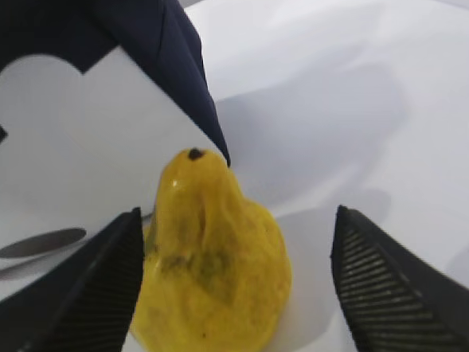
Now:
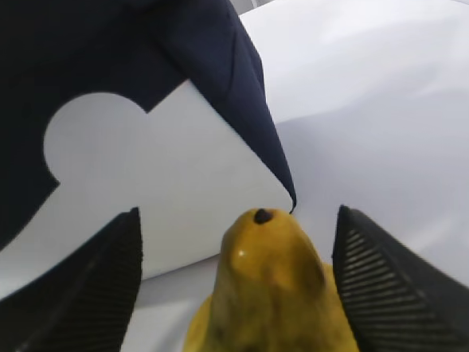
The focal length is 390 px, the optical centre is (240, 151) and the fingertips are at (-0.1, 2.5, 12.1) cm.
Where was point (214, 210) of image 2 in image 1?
[150, 165]
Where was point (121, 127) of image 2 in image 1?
[60, 85]
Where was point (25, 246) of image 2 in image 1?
out of view
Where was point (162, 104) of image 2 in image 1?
[97, 67]
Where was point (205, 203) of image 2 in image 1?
[141, 158]
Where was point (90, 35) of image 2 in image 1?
[28, 4]
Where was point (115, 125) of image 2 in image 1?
[55, 84]
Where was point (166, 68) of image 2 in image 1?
[98, 34]
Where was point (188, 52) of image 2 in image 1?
[117, 21]
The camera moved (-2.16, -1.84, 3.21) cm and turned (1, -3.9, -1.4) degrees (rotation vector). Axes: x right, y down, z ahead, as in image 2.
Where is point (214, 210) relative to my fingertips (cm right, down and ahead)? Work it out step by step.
Match in image 1: (150, 165)
Lens distortion: small
With the camera's turn undone = (150, 165) rotated by (-1, 3.9, 1.4) degrees = (177, 170)
Disparity in y = 170 − 210 = -40 px
Pixels from centre = 170 − 151 = 19 px
Depth = (focal length × move down − pixels from centre × move ahead) ÷ disparity = (390 × (-1.84) − 19 × 3.21) ÷ (-40) = (-717.6 − 60.99) ÷ (-40) = -778.59 ÷ (-40) = 19.5 cm
Right of the camera = (x − centre x) × depth ÷ focal length = (214 − 240) × 19.5 ÷ 390 = -1.3 cm
Down from the camera = (y − centre y) × depth ÷ focal length = (210 − 151) × 19.5 ÷ 390 = 3.0 cm
Offset = (right, down, depth) − fingertips = (-1.3, 3.0, 19.5) − (-0.1, 2.5, 12.1) = (-1.2, 0.5, 7.4) cm
Between the fingers? no
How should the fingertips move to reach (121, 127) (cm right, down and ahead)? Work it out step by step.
Match in image 1: (60, 85)
Lens distortion: small
With the camera's turn undone = (60, 85) rotated by (-1, 3.9, 1.4) degrees = (93, 90)
Disparity in y = 90 − 127 = -37 px
Pixels from centre = 90 − 151 = -61 px
Depth = (focal length × move down − pixels from centre × move ahead) ÷ disparity = (390 × (-1.84) − (-61) × 3.21) ÷ (-37) = (-717.6 − (-195.81)) ÷ (-37) = -521.79 ÷ (-37) = 14.1 cm
Right of the camera = (x − centre x) × depth ÷ focal length = (121 − 240) × 14.1 ÷ 390 = -4.3 cm
Down from the camera = (y − centre y) × depth ÷ focal length = (127 − 151) × 14.1 ÷ 390 = -0.9 cm
Offset = (right, down, depth) − fingertips = (-4.3, -0.9, 14.1) − (-0.1, 2.5, 12.1) = (-4.2, -3.4, 2.0) cm
Between the fingers? no
